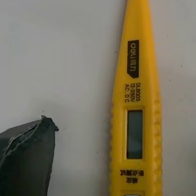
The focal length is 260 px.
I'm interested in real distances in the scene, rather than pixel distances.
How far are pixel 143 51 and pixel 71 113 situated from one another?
1.43 inches

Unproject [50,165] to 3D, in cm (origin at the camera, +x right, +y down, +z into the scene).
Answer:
(-1.7, 2.5, 9.5)

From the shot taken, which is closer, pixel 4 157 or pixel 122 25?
pixel 4 157

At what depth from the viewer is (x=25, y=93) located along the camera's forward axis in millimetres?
108

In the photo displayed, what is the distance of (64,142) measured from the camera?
0.327 feet

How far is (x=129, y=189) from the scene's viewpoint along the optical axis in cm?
8.2

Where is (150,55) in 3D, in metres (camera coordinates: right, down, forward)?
(0.019, -0.016, 0.094)

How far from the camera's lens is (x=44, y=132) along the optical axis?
0.10 m

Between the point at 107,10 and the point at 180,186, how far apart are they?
0.07m

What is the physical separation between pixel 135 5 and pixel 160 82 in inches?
1.24

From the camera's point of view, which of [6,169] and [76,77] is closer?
[6,169]

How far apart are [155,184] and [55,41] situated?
0.07 meters

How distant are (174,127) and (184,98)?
1.2 cm

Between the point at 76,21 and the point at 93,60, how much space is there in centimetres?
1.9

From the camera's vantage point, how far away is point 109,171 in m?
0.09

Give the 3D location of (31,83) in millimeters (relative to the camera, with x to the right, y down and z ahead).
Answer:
(-26, -6, 108)

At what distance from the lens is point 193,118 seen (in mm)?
93

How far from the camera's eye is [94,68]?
0.10m

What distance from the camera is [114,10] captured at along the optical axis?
107 millimetres

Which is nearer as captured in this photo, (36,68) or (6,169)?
(6,169)

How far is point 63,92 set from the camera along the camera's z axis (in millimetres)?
104
